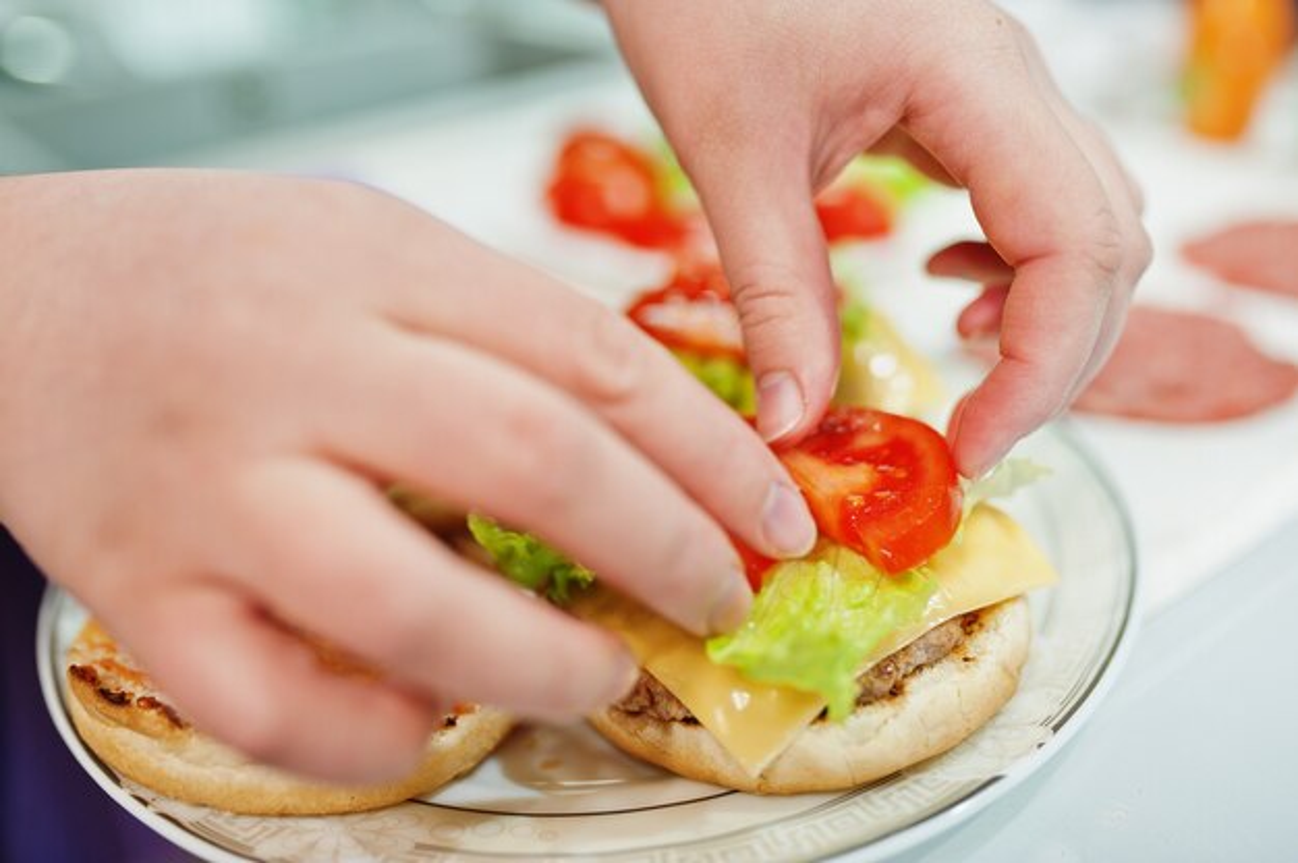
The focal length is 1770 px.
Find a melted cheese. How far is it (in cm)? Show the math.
Pixel: (788, 710)
Endpoints: (664, 685), (1046, 561)
Size in the image = sqrt((1046 - 664)^2 + (685 - 561)^2) = 402 px
True size: about 9.3 cm
Depth = focal length * true size / size in the image = 1770 * 9.3 / 402 = 40.9 cm
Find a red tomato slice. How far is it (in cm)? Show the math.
Pixel: (880, 486)
Endpoints: (811, 434), (950, 538)
Size in the image = sqrt((950 - 811)^2 + (538 - 434)^2) = 174 px
True size: about 4.0 cm
Depth = focal length * true size / size in the image = 1770 * 4.0 / 174 = 40.7 cm
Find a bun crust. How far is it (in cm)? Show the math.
Pixel: (222, 768)
Endpoints: (73, 718), (471, 768)
Size in the image = sqrt((471 - 73)^2 + (768 - 718)^2) = 401 px
True size: about 9.1 cm
Depth = focal length * true size / size in the image = 1770 * 9.1 / 401 = 40.2 cm
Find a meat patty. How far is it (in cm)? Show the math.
Pixel: (871, 681)
Endpoints: (614, 706), (963, 639)
Size in the image = sqrt((963 - 614)^2 + (706 - 639)^2) = 355 px
True size: about 8.2 cm
Depth = focal length * true size / size in the image = 1770 * 8.2 / 355 = 40.9 cm
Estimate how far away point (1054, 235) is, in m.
0.407
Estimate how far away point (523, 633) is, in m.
0.317
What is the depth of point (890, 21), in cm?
42.8
